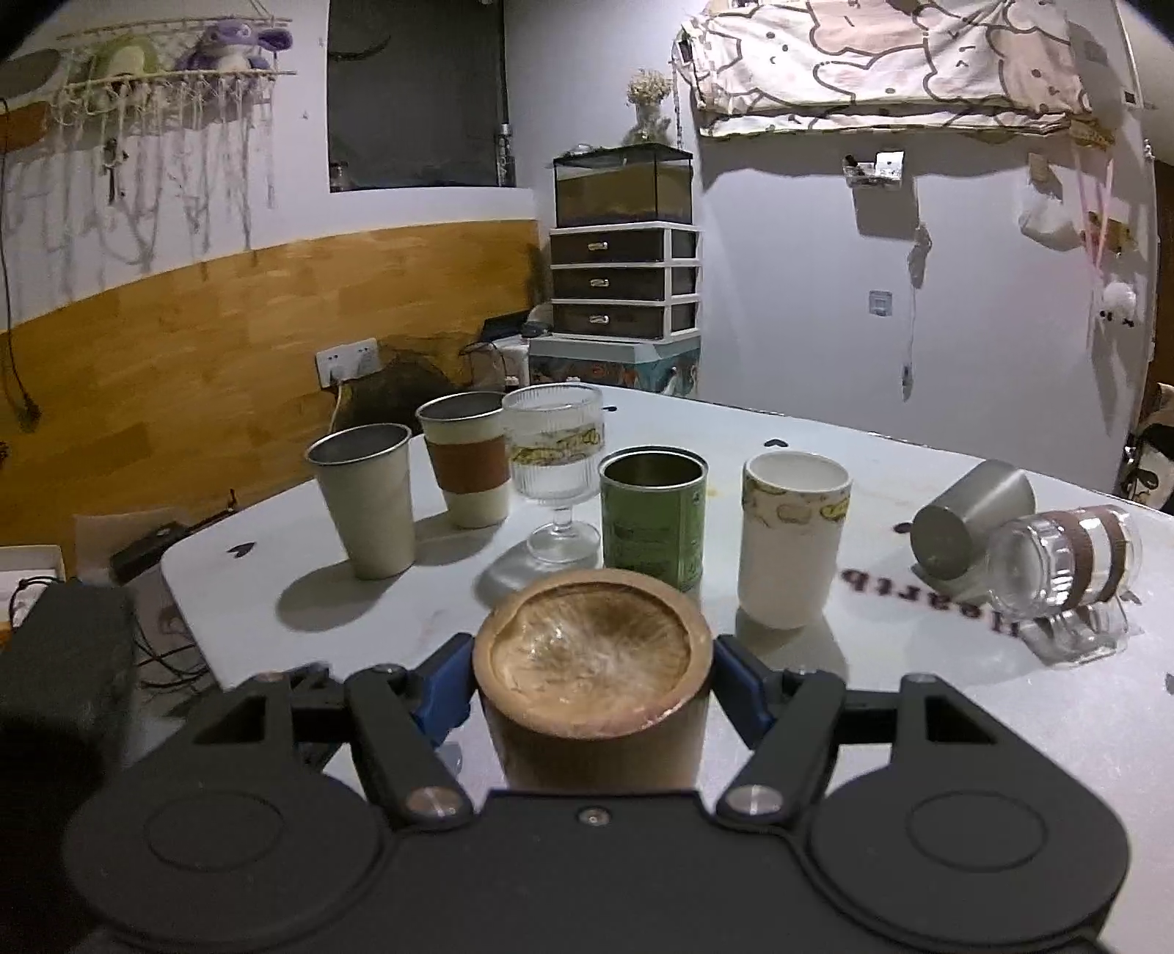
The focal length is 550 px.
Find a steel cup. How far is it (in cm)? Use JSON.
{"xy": [969, 525], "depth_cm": 32.2}
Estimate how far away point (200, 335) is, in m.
0.86
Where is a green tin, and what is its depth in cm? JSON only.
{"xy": [654, 518], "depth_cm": 34.3}
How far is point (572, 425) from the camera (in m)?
0.36
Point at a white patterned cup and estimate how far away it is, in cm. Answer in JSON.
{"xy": [793, 540], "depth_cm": 28.9}
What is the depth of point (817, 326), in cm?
117.6
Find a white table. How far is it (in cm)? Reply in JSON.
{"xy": [922, 645], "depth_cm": 30.0}
